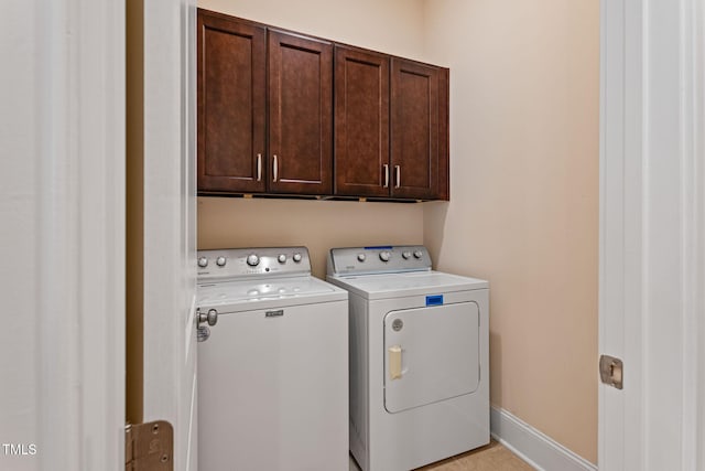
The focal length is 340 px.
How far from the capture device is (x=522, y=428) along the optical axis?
1.80m

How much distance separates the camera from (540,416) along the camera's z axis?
1.72 m

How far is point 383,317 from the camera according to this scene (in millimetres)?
1640

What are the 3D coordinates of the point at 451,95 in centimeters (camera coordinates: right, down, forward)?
(66, -93, 227)

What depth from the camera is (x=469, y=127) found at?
2.13 meters

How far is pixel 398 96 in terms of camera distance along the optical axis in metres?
2.09

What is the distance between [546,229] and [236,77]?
5.63 ft

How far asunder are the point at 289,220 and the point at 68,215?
1919 mm

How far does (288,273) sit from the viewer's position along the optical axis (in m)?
2.00

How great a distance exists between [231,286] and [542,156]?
67.6 inches

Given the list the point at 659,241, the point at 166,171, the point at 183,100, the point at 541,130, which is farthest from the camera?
the point at 541,130

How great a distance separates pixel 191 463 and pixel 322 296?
3.04ft

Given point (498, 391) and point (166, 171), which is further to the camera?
point (498, 391)

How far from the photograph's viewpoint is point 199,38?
163 centimetres

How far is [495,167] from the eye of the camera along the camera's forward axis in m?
1.96

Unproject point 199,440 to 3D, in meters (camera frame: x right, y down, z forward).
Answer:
(-0.59, 0.80, 1.33)

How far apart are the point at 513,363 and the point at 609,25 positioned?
1.67m

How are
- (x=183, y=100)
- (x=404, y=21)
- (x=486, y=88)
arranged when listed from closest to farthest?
1. (x=183, y=100)
2. (x=486, y=88)
3. (x=404, y=21)

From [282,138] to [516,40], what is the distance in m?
1.35

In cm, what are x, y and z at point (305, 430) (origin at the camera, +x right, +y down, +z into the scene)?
(-21, 87, 152)

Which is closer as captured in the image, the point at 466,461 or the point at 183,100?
the point at 183,100

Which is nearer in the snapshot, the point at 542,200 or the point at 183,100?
the point at 183,100

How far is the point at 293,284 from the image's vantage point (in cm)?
186
